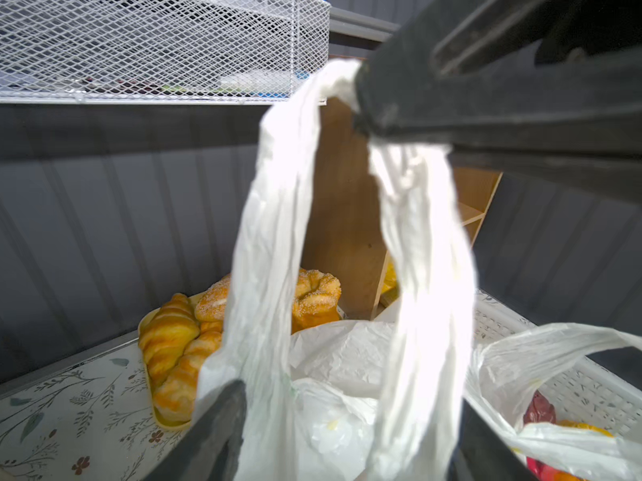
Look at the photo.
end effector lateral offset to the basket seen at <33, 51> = Left: 230 mm.
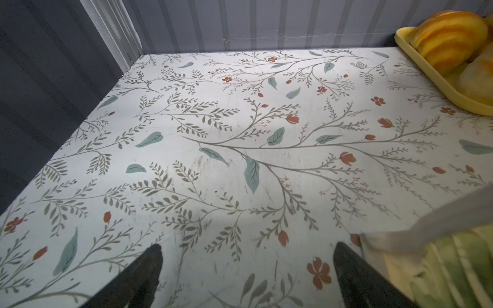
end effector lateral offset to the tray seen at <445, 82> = Right: 250 mm.
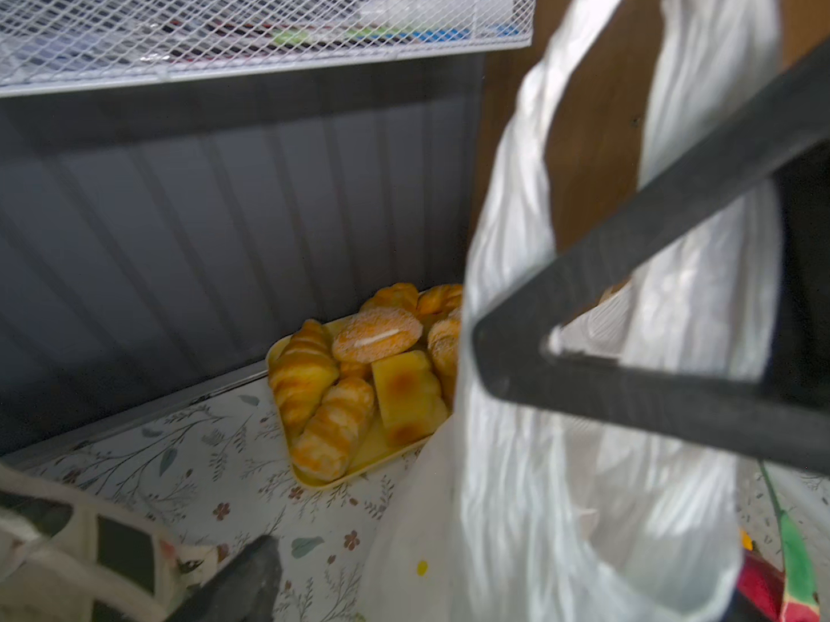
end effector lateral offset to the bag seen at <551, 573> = Right: 17 mm.
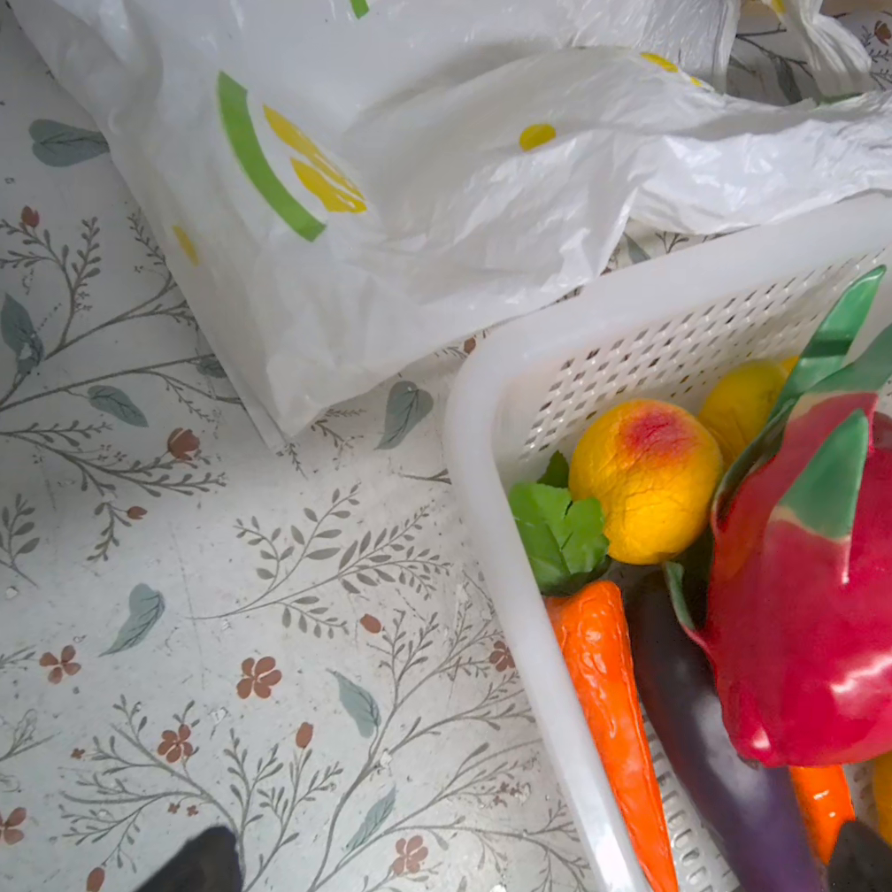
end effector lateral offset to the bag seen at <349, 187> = Left: 59 mm.
